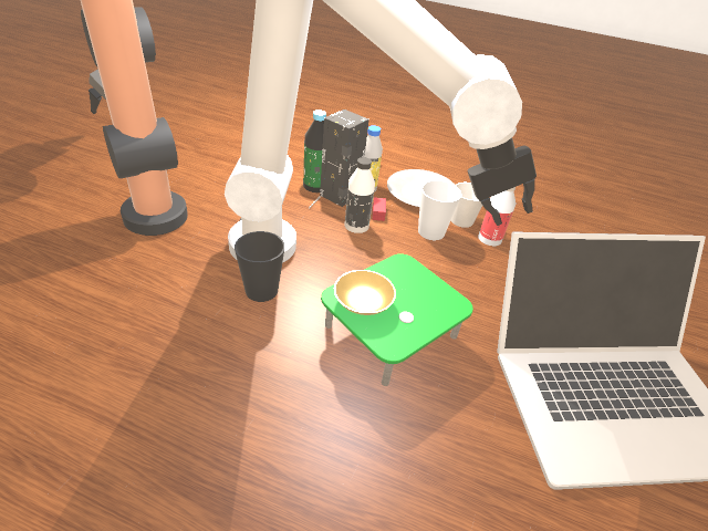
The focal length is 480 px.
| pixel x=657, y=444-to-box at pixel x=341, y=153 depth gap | 13.6 inches. |
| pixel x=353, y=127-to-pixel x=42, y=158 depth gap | 6.3 inches. |
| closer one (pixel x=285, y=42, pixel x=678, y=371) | Pixel x=285, y=42. |
